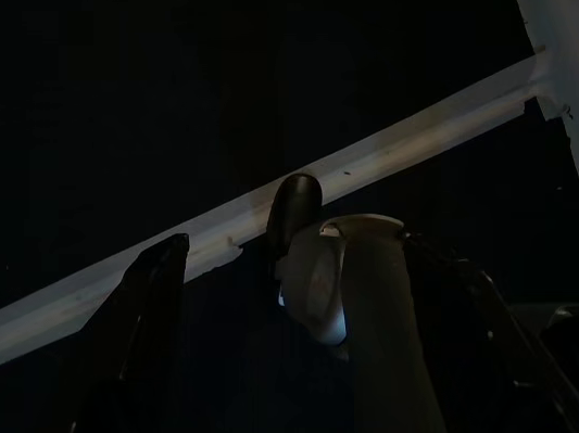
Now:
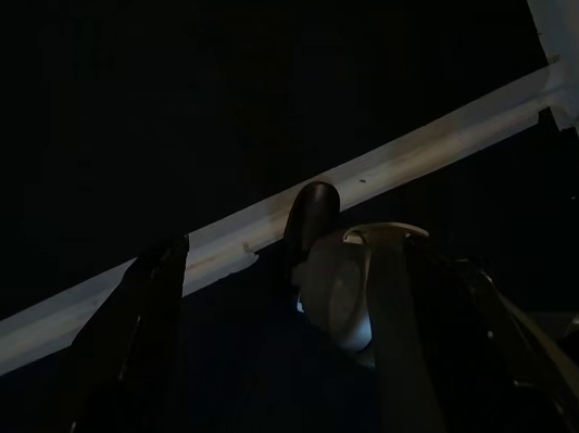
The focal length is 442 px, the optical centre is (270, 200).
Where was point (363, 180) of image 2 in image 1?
[347, 172]
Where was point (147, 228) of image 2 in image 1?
[130, 222]
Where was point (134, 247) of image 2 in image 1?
[117, 242]
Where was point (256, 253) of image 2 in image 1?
[241, 247]
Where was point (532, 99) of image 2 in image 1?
[519, 89]
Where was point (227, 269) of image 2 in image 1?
[211, 263]
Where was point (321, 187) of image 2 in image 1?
[303, 179]
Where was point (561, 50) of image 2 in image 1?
[547, 39]
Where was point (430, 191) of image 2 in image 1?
[416, 183]
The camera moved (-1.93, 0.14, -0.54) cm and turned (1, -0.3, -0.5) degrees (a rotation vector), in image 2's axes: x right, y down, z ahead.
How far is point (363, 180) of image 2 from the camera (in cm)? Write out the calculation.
Match in image 1: (347, 172)
Lens distortion: small
With the camera's turn undone = (347, 172) rotated by (-1, 0.3, 0.5) degrees = (350, 180)
Shift in x = 350 - 363 = -13 px
Pixels from centre = 350 - 270 = 80 px
Depth = (focal length * move right - pixels from centre * move ahead) / shift = (442 * (-1.93) - 80 * (-0.54)) / (-13) = (-853.06 - (-43.2)) / (-13) = -809.86 / (-13) = 62.3 cm
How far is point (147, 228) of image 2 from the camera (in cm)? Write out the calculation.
Match in image 1: (130, 222)
Lens distortion: small
With the camera's turn undone = (130, 222) rotated by (-1, 0.3, 0.5) degrees = (132, 228)
Shift in x = 132 - 147 = -15 px
Pixels from centre = 132 - 270 = -138 px
Depth = (focal length * move right - pixels from centre * move ahead) / shift = (442 * (-1.93) - (-138) * (-0.54)) / (-15) = (-853.06 - 74.52) / (-15) = -927.58 / (-15) = 61.8 cm
